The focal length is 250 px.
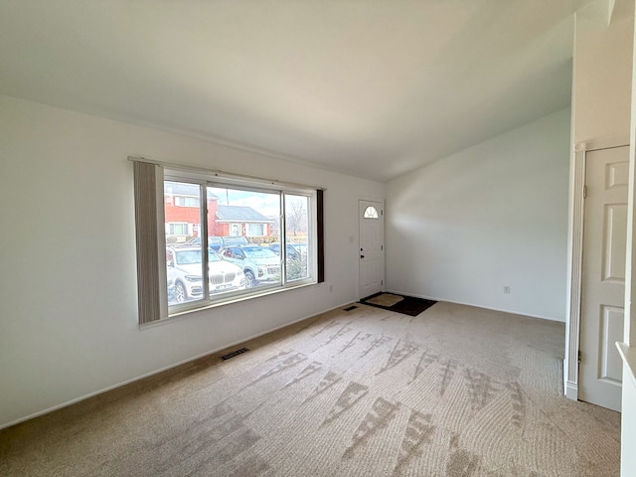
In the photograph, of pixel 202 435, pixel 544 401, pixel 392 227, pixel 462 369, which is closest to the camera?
pixel 202 435

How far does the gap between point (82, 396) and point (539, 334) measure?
198 inches

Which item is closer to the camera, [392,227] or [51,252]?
[51,252]

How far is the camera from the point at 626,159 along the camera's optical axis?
188 cm

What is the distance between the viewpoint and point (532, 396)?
2109mm

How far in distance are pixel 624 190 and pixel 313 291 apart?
3.47 metres

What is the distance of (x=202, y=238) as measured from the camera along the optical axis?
2842 millimetres

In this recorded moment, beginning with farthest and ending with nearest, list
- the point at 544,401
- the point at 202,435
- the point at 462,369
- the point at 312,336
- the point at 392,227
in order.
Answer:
1. the point at 392,227
2. the point at 312,336
3. the point at 462,369
4. the point at 544,401
5. the point at 202,435

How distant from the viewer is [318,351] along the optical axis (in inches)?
113

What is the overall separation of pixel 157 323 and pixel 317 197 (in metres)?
2.70

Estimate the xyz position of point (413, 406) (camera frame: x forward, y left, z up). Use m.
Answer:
(1.97, -0.76, -1.33)

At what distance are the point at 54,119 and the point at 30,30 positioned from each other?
2.57ft

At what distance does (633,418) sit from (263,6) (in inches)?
99.4

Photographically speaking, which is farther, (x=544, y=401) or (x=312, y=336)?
(x=312, y=336)

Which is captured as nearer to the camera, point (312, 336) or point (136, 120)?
point (136, 120)

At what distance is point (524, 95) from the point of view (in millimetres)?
3006

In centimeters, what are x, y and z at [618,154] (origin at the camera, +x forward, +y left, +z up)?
(192, -231, 64)

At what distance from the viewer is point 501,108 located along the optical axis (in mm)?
3213

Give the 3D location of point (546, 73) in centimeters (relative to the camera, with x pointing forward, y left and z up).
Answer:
(263, -240, 174)

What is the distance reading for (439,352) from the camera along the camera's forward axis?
2840 millimetres

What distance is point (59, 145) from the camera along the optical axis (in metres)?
1.99

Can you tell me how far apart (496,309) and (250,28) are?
5042 mm

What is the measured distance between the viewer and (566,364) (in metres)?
2.15
